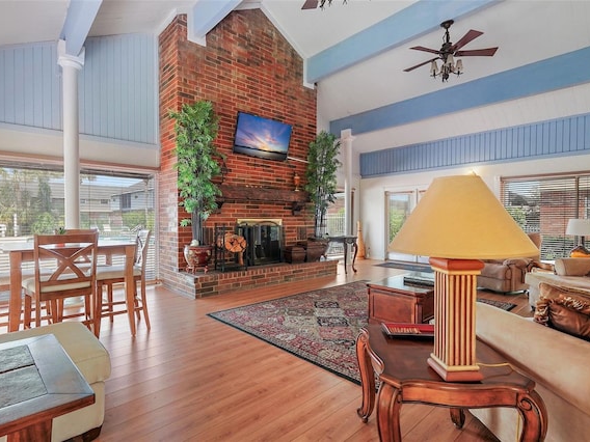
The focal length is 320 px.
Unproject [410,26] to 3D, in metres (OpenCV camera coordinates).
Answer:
(1.56, -2.63, 4.42)

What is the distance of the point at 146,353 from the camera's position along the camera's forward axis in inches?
98.8

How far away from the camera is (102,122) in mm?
4472

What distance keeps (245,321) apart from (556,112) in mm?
6493

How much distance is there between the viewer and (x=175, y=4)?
4.38m

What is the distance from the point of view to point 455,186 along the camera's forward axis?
1.22 m

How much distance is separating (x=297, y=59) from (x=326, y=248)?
356 centimetres

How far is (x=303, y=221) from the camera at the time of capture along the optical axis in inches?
238

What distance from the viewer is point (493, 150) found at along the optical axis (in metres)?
6.83

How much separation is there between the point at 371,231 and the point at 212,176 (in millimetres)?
5259

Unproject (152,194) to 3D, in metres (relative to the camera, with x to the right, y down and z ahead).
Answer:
(-2.23, -0.41, 5.02)

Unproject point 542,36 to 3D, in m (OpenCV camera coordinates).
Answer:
(3.51, -2.61, 4.68)

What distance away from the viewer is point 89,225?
4387 millimetres

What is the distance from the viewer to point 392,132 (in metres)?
8.01

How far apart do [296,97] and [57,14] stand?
3.69m

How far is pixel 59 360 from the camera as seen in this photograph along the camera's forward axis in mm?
1070

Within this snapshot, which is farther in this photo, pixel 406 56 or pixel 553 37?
pixel 406 56

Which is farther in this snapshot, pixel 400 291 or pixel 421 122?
pixel 421 122

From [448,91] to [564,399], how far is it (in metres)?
5.91

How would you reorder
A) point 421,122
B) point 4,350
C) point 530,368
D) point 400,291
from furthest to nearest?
point 421,122 → point 400,291 → point 530,368 → point 4,350

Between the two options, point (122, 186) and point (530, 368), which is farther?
point (122, 186)

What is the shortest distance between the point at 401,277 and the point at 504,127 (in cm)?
499

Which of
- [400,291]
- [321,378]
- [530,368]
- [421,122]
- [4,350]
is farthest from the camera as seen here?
[421,122]
